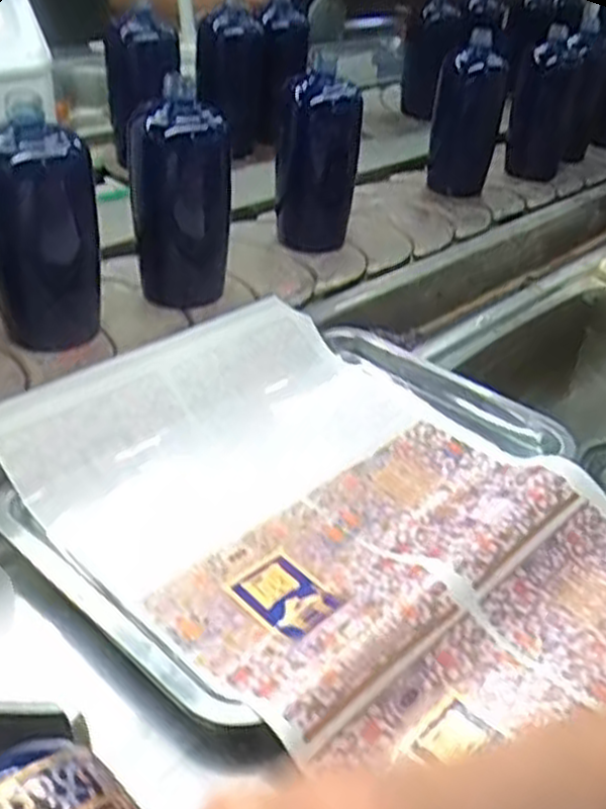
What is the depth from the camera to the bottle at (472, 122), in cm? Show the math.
Edge pixels: (481, 27), (453, 197)
Physical span across the line of sight ≈ 22.7 cm
Apparent span = √((481 - 453)² + (197 - 27)²) = 172 px
Focal length ≈ 800 px
Distance from the camera = focal length × physical span / apparent span = 800 × 22.7 / 172 = 105.6 cm
